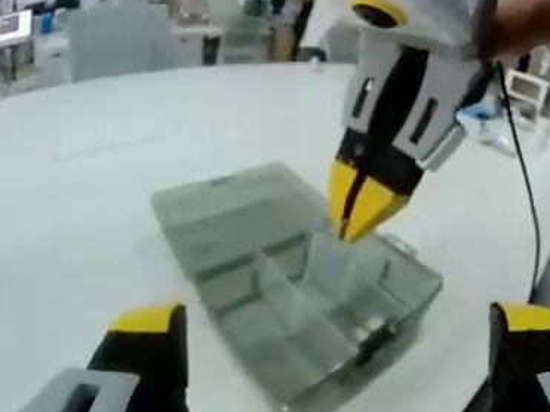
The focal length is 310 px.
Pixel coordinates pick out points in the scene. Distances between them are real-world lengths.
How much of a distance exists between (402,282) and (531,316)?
160 mm

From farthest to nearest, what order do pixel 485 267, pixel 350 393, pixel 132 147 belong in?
pixel 132 147
pixel 485 267
pixel 350 393

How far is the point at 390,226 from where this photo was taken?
36.2cm

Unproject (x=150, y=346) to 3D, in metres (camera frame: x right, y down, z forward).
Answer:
(-0.038, 0.042, 0.082)

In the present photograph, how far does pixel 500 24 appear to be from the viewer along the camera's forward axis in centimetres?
12.1

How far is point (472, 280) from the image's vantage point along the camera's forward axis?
0.926 feet

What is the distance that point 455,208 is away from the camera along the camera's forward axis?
400 mm

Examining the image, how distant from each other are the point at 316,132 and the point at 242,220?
0.353 meters

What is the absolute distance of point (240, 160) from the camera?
47.7 centimetres

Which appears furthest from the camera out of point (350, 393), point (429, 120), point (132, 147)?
point (132, 147)

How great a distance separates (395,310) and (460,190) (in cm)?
33.4

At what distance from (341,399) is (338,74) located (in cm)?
120.5

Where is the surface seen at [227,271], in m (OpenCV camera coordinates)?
(-0.038, 0.052, 0.242)

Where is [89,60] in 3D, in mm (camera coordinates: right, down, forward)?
(-718, -500, 931)

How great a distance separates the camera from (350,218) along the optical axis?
0.612 ft

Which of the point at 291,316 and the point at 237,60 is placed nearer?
the point at 291,316

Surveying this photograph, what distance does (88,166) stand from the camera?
0.428 meters

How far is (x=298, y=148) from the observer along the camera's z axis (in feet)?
1.738

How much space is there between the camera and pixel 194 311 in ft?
0.824

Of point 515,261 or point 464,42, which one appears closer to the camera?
point 464,42

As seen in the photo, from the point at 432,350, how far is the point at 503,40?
0.238 metres

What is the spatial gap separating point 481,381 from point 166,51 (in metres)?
1.392
